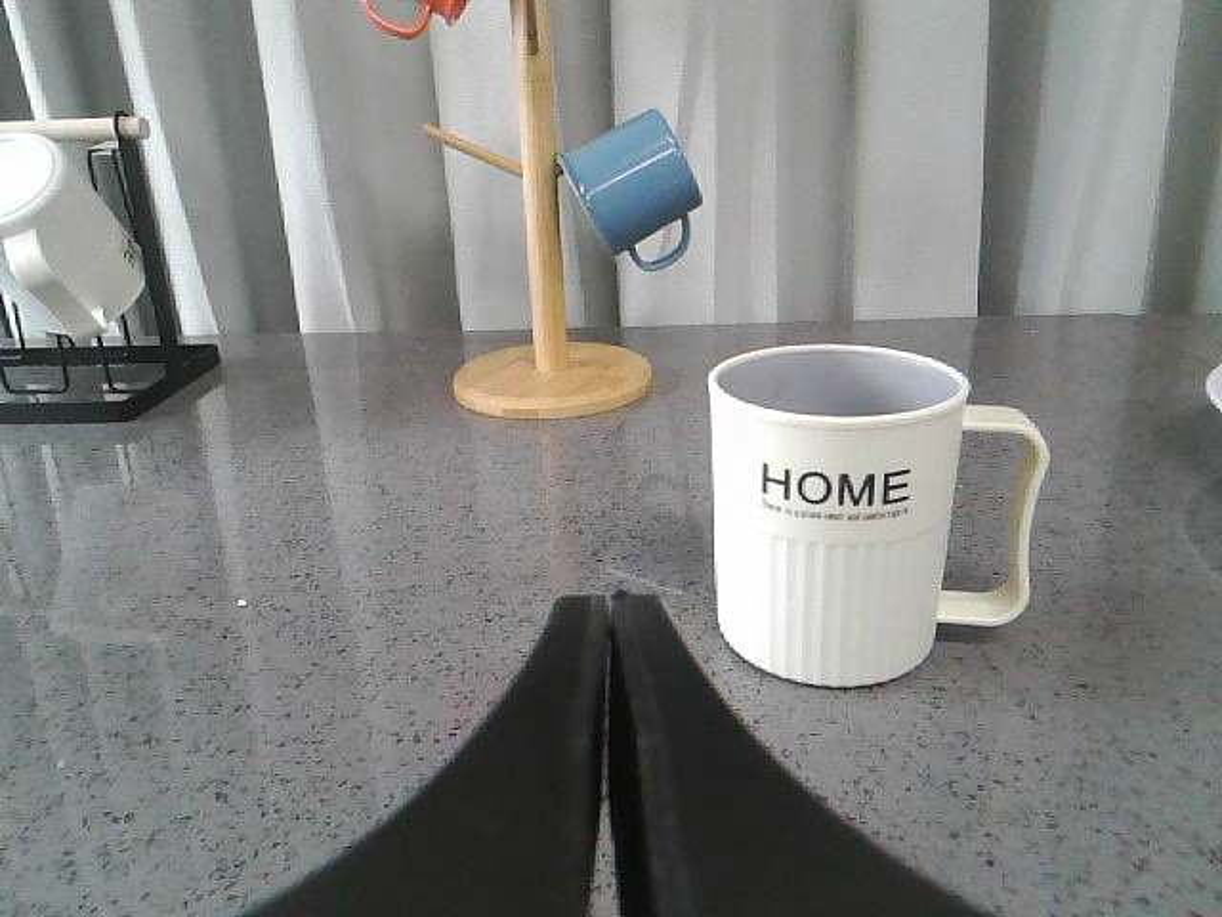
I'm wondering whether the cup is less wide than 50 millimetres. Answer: no
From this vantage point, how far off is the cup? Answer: Somewhere near 287 millimetres.
